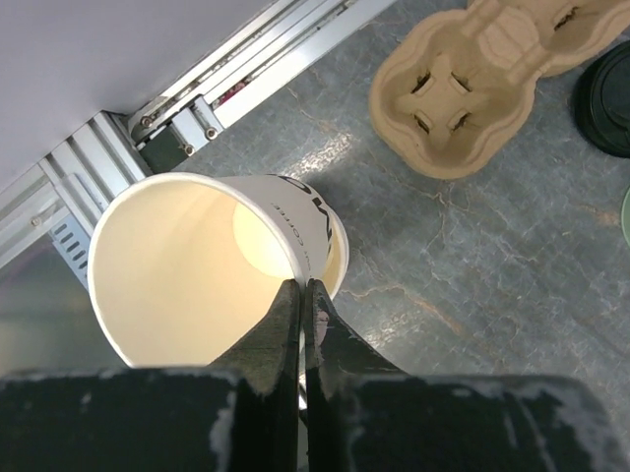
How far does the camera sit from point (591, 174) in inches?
15.02

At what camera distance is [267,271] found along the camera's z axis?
22.2 centimetres

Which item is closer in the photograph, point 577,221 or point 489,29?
point 489,29

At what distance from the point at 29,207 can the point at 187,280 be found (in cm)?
35.1

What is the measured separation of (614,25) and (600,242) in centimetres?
18.8

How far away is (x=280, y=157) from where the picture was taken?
0.41 metres

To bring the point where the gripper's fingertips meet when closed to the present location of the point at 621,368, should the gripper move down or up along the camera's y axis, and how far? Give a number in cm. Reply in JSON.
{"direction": "down", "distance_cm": 10.7}

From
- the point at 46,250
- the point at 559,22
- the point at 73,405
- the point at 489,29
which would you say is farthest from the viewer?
the point at 46,250

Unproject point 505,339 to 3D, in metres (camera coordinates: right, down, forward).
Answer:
(0.184, 0.100, 0.412)

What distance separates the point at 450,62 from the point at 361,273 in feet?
0.66

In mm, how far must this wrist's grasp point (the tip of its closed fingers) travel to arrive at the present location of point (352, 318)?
285

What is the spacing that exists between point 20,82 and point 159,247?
22.9 cm

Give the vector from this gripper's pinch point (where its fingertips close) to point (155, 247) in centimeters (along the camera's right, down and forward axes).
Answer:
(-6.1, -1.4, 2.1)

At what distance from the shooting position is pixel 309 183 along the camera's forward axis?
408mm

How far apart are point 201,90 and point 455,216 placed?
28.0 centimetres

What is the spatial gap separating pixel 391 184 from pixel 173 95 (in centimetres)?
24.1

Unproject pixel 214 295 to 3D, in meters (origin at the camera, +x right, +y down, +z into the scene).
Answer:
(-0.047, 0.027, 0.196)

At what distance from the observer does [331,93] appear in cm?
39.4

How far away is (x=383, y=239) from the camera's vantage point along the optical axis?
409 mm

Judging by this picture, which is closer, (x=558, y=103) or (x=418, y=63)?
(x=418, y=63)

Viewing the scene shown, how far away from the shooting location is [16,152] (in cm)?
38.8

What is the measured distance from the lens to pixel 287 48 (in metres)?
0.41

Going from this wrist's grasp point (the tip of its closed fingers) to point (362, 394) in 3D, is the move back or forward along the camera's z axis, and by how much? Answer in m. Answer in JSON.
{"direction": "back", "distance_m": 0.117}

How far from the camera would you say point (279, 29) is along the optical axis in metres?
0.41

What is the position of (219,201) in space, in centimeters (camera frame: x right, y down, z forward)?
(-4.5, -1.6, 19.7)

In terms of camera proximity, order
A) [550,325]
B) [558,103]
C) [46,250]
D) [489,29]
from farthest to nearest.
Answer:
1. [46,250]
2. [550,325]
3. [558,103]
4. [489,29]
